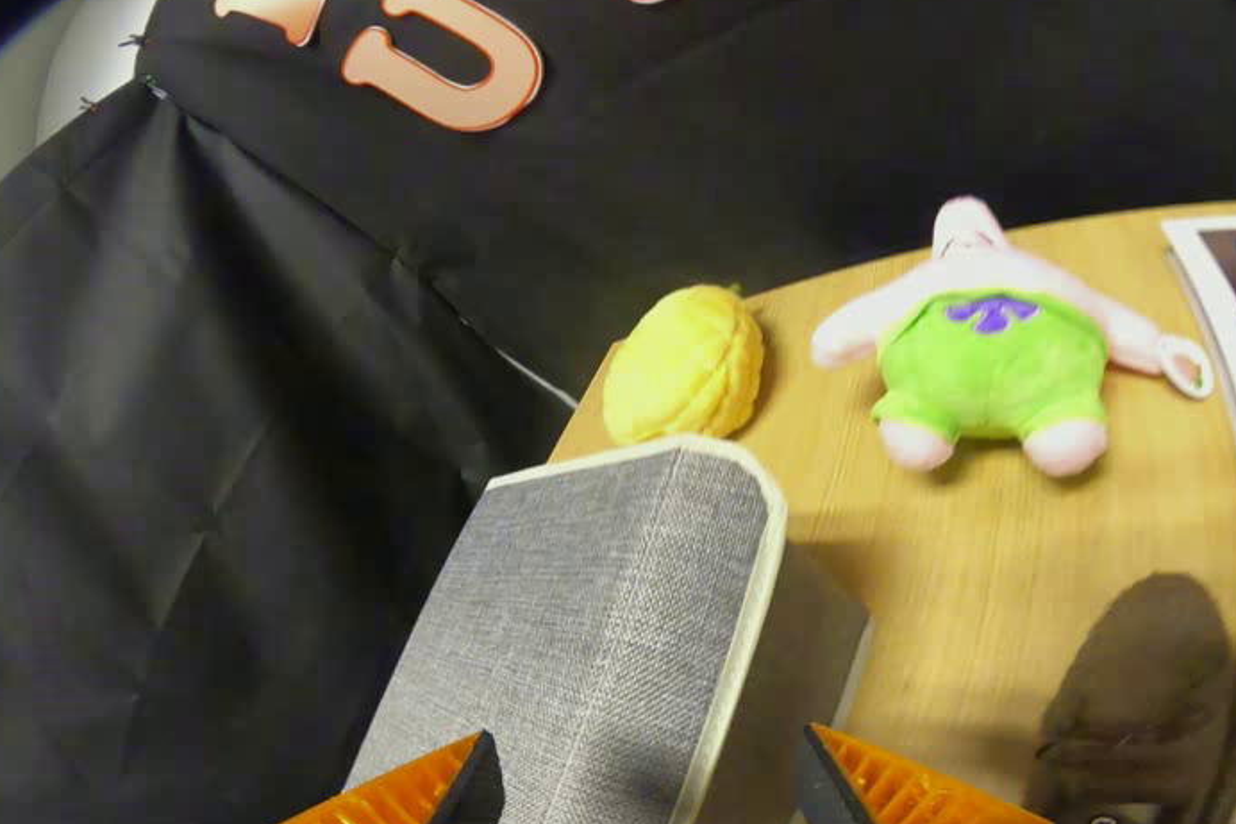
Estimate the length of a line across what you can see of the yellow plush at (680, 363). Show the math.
Real size ≈ 14.9 cm
Edge pixels: (601, 369), (764, 357)
Size in pixels = √((764 − 601)² + (369 − 357)²) = 163 px
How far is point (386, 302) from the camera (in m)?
0.921
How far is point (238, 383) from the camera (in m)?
0.787
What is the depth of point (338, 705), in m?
0.848
